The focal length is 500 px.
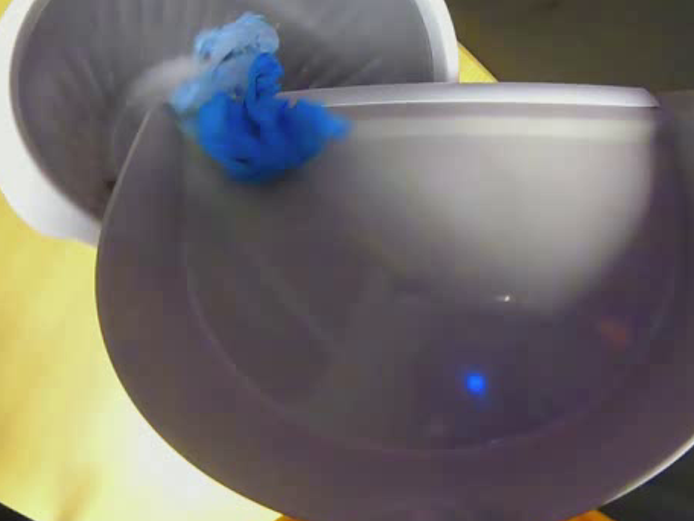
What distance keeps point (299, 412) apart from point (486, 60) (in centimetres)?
42.5

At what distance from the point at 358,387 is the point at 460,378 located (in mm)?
32

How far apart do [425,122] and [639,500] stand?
765 millimetres

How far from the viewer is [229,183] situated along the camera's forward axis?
178mm

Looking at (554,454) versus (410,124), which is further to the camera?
(410,124)

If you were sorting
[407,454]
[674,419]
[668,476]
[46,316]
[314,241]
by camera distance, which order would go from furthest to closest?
[668,476] > [46,316] > [314,241] > [407,454] > [674,419]

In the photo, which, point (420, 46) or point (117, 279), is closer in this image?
point (117, 279)

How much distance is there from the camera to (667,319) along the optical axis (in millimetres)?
129

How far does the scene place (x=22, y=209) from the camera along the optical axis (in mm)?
182

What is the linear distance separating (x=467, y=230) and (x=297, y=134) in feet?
0.234

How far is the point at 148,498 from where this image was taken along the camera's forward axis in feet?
1.267

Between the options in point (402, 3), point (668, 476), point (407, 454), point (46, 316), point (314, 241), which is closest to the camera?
point (407, 454)

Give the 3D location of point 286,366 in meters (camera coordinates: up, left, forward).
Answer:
(-0.039, 0.021, 0.156)

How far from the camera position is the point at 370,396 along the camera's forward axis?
0.484 ft

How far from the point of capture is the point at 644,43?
10.61 inches

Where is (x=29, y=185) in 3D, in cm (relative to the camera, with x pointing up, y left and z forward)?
(3.7, 14.3, 18.0)

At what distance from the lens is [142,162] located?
0.161 metres

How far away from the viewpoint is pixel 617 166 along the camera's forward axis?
144 mm

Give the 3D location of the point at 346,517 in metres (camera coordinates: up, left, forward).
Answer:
(-0.071, 0.003, 0.105)

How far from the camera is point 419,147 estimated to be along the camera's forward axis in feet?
0.528

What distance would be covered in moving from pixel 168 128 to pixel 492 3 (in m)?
0.317

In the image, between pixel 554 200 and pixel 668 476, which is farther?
pixel 668 476

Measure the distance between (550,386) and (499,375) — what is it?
16 mm
